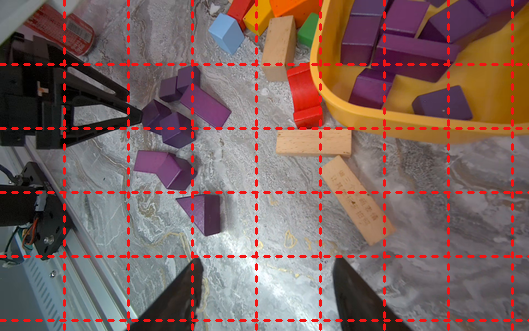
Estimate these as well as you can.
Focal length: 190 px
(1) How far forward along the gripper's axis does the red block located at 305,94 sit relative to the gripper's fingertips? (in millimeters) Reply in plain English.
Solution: Estimated 152 mm.
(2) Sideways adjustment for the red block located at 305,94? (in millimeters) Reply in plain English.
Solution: I'd say 43 mm to the right.
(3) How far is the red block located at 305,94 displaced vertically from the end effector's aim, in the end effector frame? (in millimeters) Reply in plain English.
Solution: 58 mm up relative to the gripper axis.
